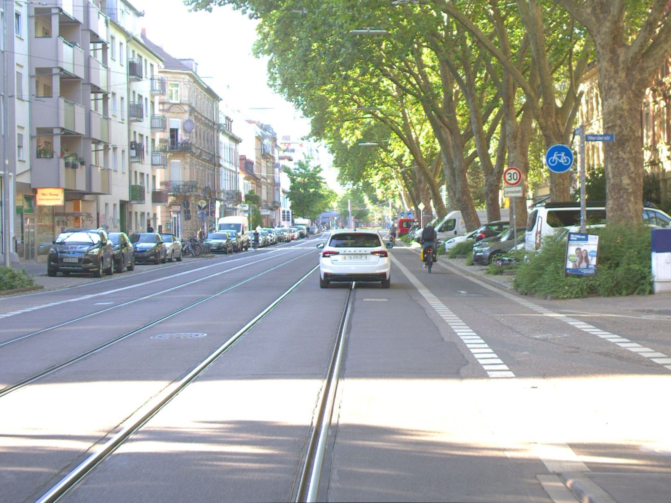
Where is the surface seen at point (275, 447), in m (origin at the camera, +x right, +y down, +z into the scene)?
(-0.41, 1.33, 9.81)

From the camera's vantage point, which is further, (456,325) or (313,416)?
(456,325)

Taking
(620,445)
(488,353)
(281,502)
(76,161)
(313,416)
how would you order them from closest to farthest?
(281,502)
(620,445)
(313,416)
(488,353)
(76,161)

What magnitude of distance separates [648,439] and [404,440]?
6.00 feet

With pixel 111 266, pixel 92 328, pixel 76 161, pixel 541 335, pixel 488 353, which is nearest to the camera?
pixel 488 353

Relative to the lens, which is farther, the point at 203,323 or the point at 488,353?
the point at 203,323

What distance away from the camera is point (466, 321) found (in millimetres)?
22770

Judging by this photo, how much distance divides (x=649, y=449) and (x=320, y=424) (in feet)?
8.30

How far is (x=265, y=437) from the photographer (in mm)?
10307

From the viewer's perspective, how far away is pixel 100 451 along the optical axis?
980cm

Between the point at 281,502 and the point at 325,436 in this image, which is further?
the point at 325,436

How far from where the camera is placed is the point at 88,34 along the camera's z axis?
2842 inches

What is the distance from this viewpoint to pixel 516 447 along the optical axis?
32.8 ft

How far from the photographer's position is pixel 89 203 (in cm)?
7861

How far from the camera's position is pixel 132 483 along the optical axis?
28.2 feet

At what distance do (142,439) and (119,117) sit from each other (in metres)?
70.9

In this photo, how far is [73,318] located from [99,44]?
52169 millimetres

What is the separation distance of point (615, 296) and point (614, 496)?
2196 cm

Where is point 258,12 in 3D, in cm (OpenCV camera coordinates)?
(-224, -693, 4201)

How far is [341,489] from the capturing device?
27.4 ft

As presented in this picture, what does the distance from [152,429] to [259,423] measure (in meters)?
0.82

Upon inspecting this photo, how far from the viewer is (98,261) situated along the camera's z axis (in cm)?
4916

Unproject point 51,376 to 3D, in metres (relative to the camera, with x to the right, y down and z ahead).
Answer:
(-2.96, 1.30, 15.01)
